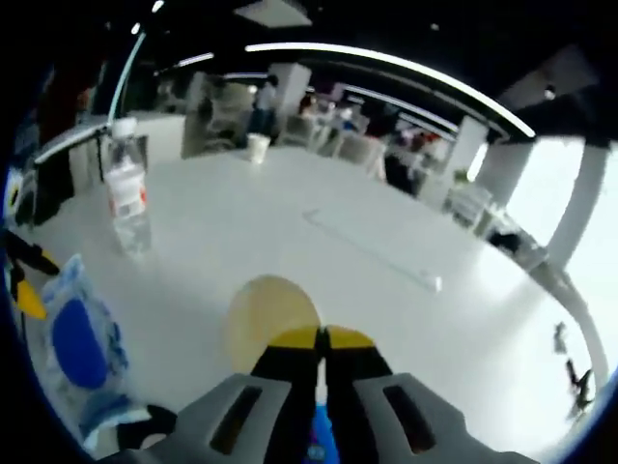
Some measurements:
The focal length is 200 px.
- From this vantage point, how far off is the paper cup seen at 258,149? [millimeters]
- It's 591 millimeters away.
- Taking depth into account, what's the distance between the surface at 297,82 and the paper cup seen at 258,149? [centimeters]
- About 365.8 centimeters apart.
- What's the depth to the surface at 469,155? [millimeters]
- Its depth is about 3377 millimeters.
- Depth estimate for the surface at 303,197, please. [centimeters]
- Somewhere near 49.0 centimeters.
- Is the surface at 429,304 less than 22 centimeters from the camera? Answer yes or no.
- no
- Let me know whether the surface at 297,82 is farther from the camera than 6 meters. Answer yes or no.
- no
